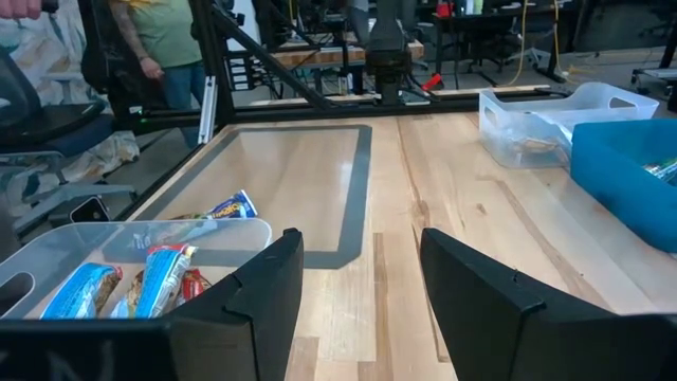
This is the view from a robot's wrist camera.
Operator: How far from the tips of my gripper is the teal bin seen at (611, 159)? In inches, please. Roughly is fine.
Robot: ~15 inches
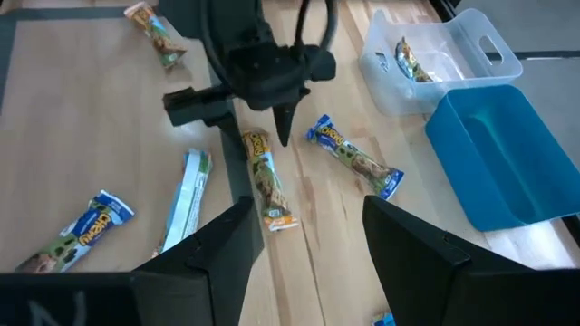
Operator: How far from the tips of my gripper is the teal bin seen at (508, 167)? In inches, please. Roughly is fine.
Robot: ~17 inches
